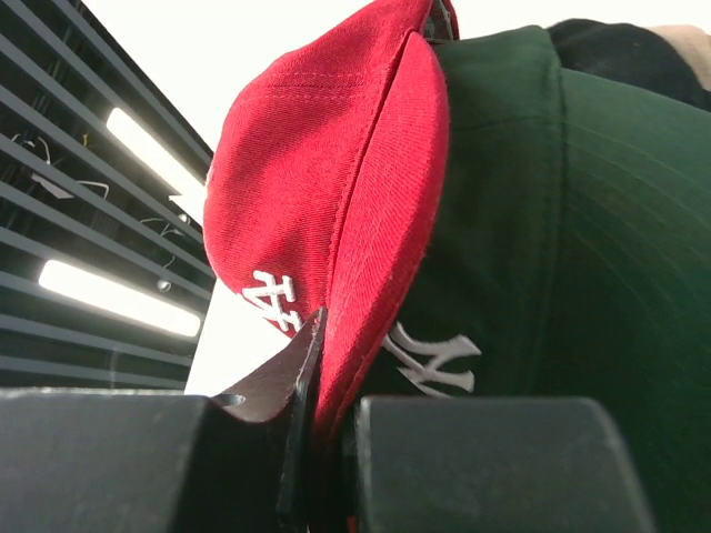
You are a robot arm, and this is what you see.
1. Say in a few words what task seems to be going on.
Gripping or handling caps.
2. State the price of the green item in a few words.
Can't tell from the photo.
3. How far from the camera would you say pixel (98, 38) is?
The camera sees pixel (98, 38) at a depth of 74.2 inches.
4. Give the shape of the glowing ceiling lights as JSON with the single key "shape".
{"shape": "long, narrow rectangle"}
